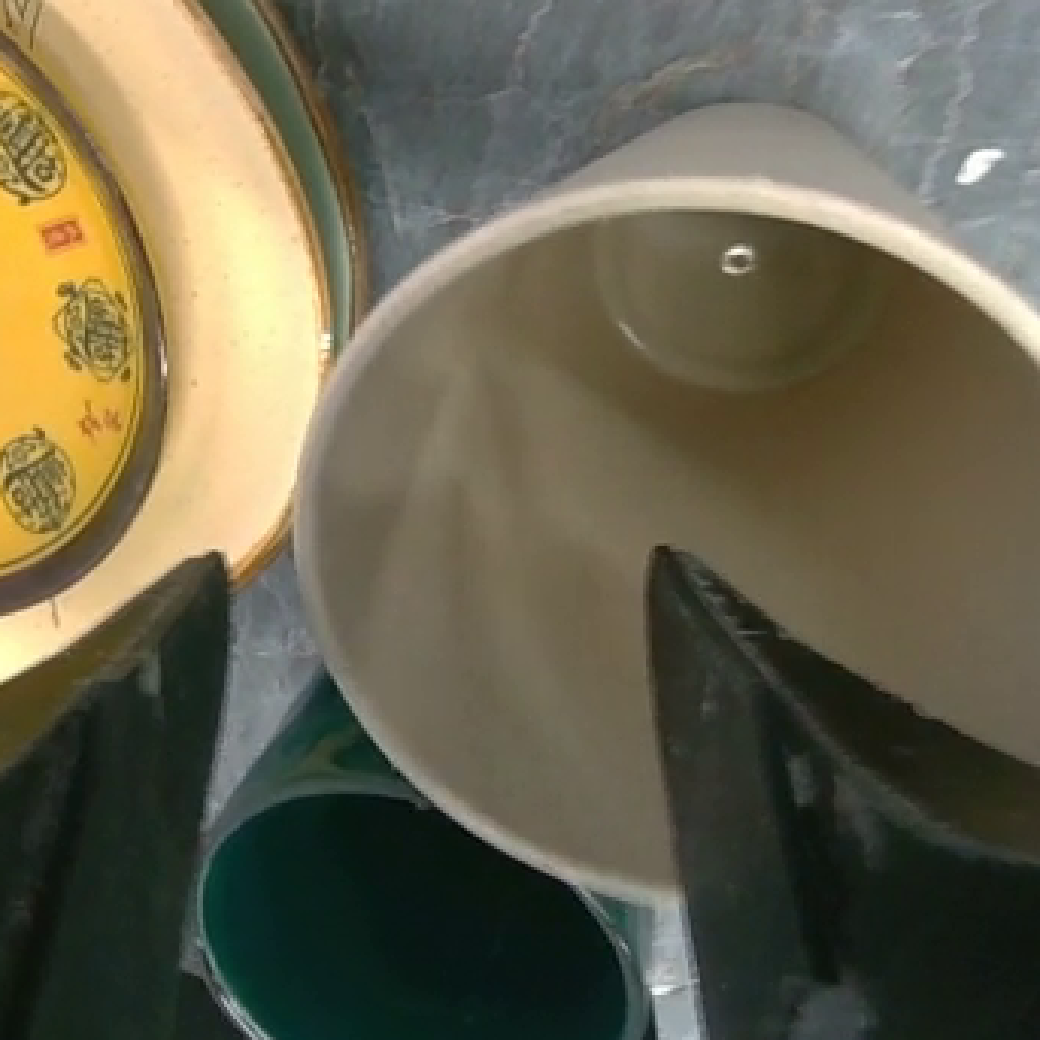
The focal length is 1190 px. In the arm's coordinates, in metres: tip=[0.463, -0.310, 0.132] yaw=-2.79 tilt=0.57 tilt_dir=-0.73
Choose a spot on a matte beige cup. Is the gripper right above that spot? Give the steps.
Matte beige cup: at (720, 350)
Spot straight below the gripper: (466, 531)
Error right in the picture ≈ 0.025 m
Error up in the picture ≈ -0.004 m
Picture right, in the arm's axes = (cos(yaw), sin(yaw)) = (cos(-2.79), sin(-2.79)) = (-0.939, -0.344)
Picture up, in the arm's axes = (-sin(yaw), cos(yaw)) = (0.344, -0.939)
Move = error right × picture right + error up × picture up = 0.025 × (-0.939, -0.344) + (-0.004) × (0.344, -0.939) = (-0.025, -0.005) m
Goal = tip + move = (0.463, -0.310) + (-0.025, -0.005) = (0.438, -0.315) m
Length of the move = √((-0.025)² + (-0.005)²) = 0.025 m
Lined up (within 0.02 m)? 0.025 ≥ 0.02, so no
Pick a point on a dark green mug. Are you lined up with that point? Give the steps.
Dark green mug: at (444, 986)
Spot straight below the gripper: (466, 531)
Error right in the picture ≈ -0.019 m
Error up in the picture ≈ -0.140 m
Picture right, in the arm's axes = (cos(yaw), sin(yaw)) = (cos(-2.79), sin(-2.79)) = (-0.939, -0.344)
Picture up, in the arm's axes = (-sin(yaw), cos(yaw)) = (0.344, -0.939)
Move = error right × picture right + error up × picture up = -0.019 × (-0.939, -0.344) + (-0.140) × (0.344, -0.939) = (-0.030, 0.138) m
Goal = tip + move = (0.463, -0.310) + (-0.030, 0.138) = (0.433, -0.172) m
Length of the move = √((-0.030)² + 0.138²) = 0.141 m
Lined up (within 0.02 m)? 0.141 ≥ 0.02, so no
